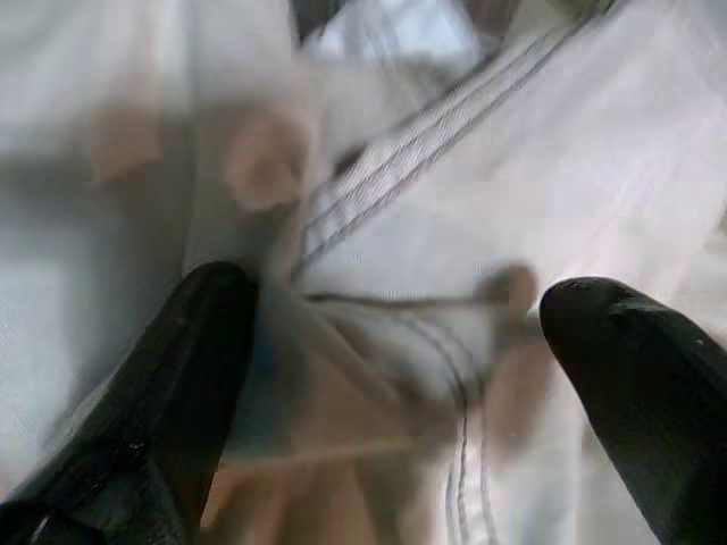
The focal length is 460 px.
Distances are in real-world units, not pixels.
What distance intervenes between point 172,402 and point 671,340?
2.81 inches

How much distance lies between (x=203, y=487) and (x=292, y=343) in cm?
2.9

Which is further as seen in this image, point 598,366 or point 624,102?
point 624,102

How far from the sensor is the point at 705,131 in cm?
12.0

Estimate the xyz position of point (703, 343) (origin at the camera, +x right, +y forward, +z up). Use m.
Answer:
(0.049, 0.065, -0.011)

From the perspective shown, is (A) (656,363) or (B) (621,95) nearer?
(A) (656,363)

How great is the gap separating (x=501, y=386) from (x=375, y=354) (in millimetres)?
30

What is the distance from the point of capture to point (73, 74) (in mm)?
102

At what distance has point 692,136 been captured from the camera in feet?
0.39

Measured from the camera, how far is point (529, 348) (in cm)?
10.3

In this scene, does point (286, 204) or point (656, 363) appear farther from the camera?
point (286, 204)

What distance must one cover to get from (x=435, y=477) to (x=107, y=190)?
0.302ft

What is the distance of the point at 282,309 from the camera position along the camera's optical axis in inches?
3.62

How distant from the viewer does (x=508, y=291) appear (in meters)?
0.10

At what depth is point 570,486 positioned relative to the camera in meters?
0.10

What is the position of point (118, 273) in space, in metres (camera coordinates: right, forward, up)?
(-0.050, 0.094, -0.001)

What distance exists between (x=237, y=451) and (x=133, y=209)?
2.16 inches

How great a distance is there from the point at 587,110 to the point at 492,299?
56mm

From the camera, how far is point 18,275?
0.289 ft

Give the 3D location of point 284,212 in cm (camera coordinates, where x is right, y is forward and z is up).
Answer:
(-1.6, 9.6, 1.1)

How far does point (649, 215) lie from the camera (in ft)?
0.39
